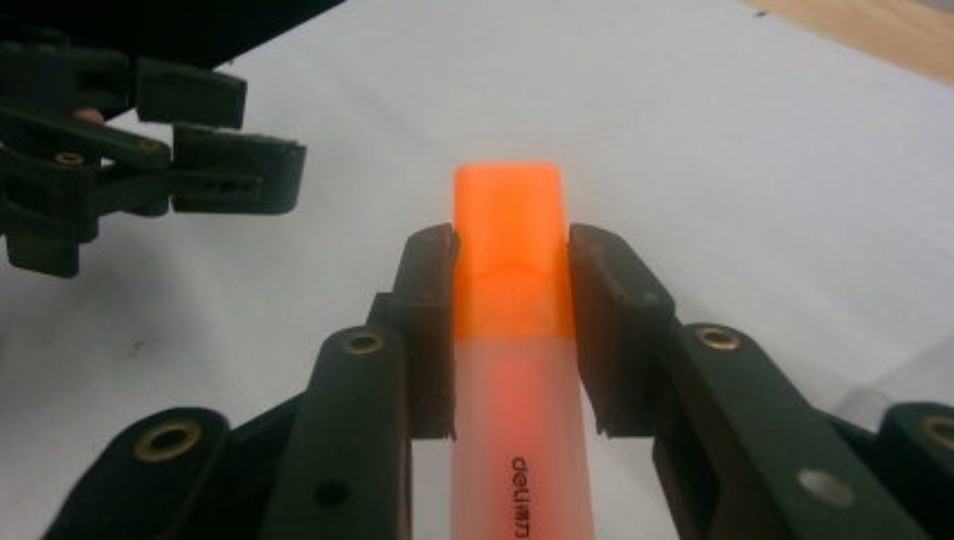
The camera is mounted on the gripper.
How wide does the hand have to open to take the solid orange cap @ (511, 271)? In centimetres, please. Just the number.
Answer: 1.9
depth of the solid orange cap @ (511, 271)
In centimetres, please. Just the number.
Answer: 8.6
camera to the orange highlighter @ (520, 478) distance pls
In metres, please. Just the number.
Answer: 0.072
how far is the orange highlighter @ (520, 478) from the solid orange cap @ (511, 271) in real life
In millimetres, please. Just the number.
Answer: 34
